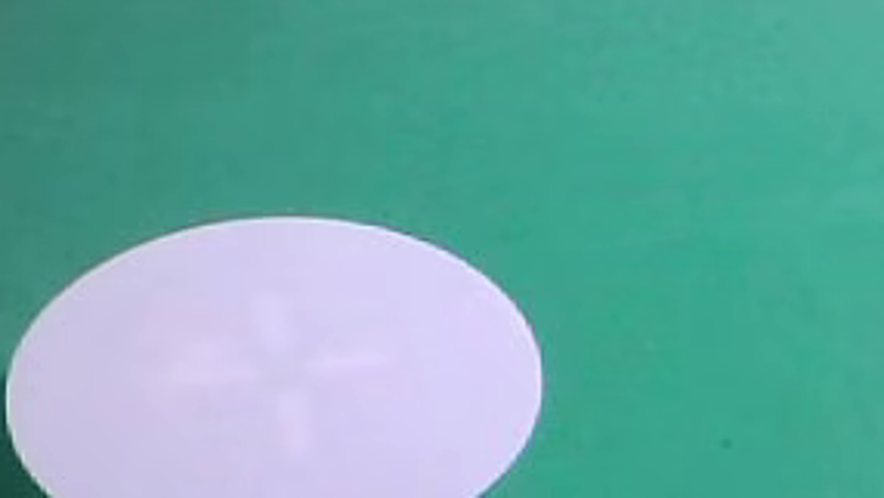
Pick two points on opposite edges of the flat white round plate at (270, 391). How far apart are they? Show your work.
True size ≈ 11.9 cm
Opposite edges: (7, 391), (542, 391)
Size in pixels = 542 − 7 = 535 px
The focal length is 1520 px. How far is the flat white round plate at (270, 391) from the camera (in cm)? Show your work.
Distance = focal length × true size ÷ size in pixels = 1520 × 11.9 ÷ 535 = 33.8 cm
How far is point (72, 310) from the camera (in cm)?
36.1
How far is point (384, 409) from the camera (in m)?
0.342
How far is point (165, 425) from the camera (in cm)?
33.7
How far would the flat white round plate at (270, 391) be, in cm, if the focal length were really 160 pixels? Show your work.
Distance = focal length × true size ÷ size in pixels = 160 × 11.9 ÷ 535 = 3.6 cm
